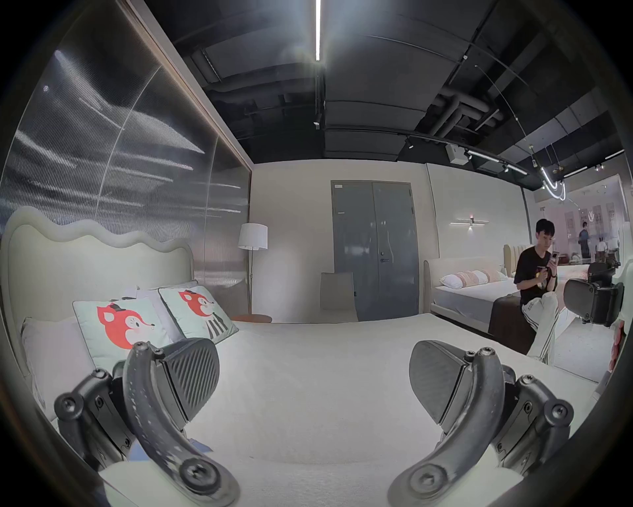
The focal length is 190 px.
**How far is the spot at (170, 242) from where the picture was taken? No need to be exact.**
1144 mm

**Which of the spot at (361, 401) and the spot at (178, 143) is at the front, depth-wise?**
the spot at (361, 401)

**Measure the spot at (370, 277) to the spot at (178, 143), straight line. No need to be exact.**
2995 mm

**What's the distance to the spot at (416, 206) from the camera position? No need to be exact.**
2924 mm

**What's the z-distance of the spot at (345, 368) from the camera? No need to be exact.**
674 mm

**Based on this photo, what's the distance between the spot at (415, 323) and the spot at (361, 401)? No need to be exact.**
854 mm

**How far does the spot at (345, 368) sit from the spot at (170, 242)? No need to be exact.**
1427 mm

